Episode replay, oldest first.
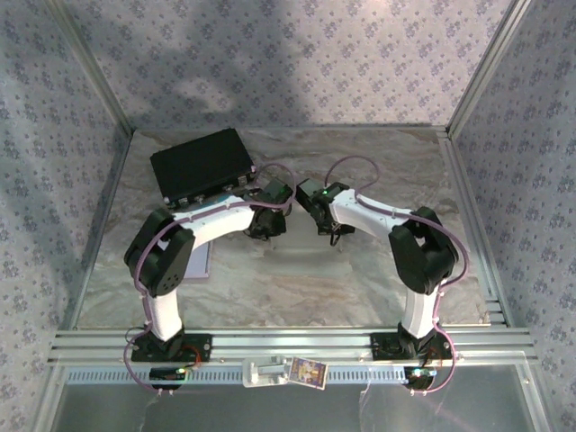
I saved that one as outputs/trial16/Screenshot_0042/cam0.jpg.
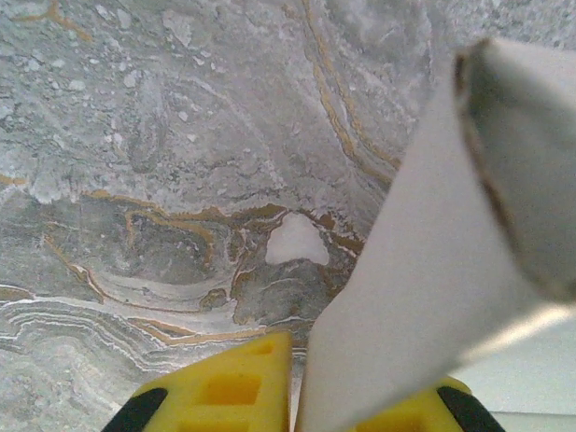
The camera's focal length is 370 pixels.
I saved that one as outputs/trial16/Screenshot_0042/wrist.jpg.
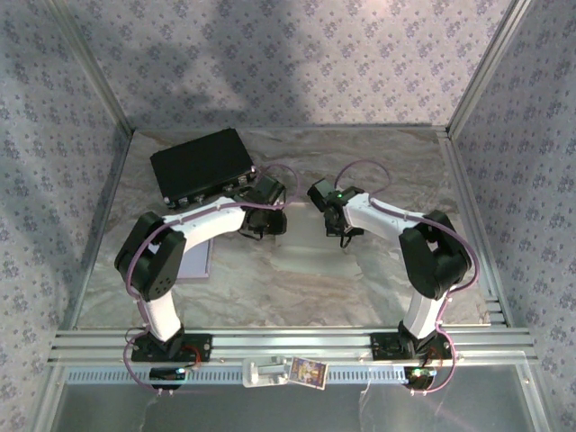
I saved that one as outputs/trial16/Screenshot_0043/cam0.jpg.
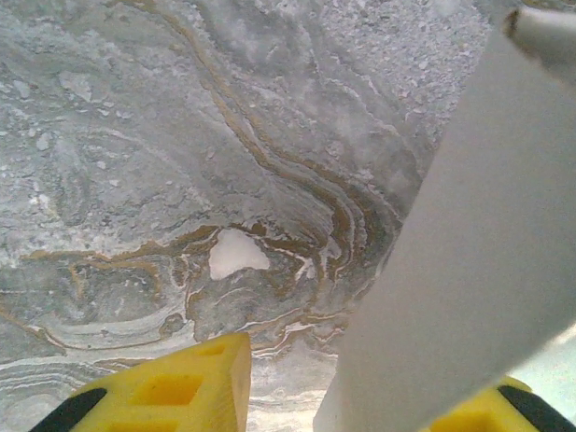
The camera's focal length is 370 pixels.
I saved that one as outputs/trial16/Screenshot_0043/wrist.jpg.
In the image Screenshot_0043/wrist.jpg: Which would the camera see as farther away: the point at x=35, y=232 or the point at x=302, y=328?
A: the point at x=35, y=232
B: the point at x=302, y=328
B
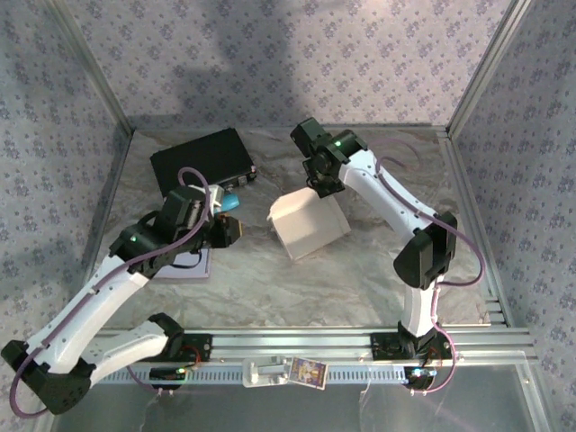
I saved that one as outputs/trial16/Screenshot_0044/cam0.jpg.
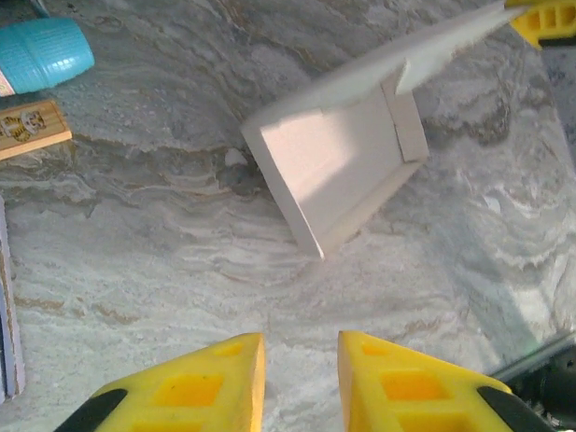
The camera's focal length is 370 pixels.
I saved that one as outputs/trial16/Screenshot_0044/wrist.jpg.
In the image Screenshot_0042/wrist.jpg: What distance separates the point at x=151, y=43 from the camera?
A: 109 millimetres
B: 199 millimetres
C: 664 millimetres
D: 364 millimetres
A
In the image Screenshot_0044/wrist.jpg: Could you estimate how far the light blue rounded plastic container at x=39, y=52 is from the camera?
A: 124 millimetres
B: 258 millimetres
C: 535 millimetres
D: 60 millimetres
B
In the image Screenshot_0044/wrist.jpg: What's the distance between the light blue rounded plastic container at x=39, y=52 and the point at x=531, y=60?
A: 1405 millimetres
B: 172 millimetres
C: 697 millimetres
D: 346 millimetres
C
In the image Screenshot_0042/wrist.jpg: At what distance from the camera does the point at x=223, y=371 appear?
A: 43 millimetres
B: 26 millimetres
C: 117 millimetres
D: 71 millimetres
D
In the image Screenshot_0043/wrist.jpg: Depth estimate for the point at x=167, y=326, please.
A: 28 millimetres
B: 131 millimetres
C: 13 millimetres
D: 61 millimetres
B
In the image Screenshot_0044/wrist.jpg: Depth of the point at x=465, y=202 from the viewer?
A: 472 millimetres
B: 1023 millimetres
A
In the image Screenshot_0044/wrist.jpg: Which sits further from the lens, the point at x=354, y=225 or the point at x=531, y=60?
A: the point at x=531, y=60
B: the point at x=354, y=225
A
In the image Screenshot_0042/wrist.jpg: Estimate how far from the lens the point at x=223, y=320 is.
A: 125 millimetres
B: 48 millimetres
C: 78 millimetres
A
